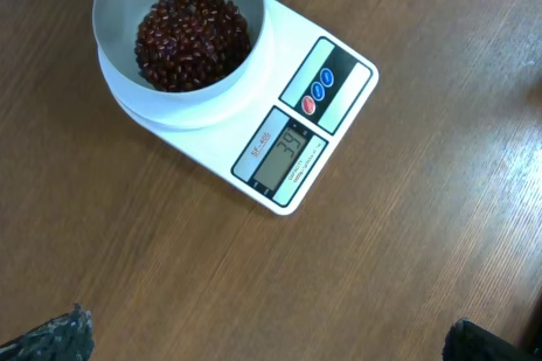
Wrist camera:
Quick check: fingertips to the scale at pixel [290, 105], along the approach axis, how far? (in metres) around 0.250 m
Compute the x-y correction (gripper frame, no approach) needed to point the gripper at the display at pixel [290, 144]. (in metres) 0.014 m right / 0.022 m down
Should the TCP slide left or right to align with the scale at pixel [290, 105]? right
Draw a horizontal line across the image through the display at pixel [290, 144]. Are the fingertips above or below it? below
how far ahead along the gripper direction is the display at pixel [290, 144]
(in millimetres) around 235 mm
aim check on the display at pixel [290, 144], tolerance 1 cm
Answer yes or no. no
